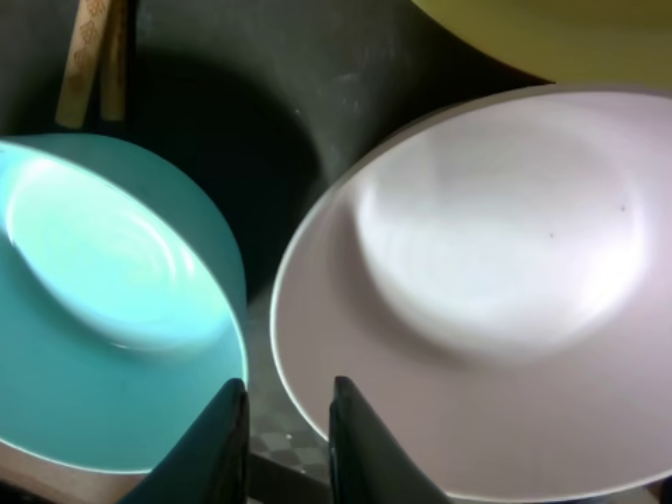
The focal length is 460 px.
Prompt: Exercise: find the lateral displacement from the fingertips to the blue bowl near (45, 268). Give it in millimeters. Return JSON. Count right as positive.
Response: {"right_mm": -93}

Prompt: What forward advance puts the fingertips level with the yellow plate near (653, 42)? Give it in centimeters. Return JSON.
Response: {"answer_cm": 5}

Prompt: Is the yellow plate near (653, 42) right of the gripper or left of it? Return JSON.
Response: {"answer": "right"}

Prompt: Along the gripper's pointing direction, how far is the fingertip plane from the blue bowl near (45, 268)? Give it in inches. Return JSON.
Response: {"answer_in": 3}

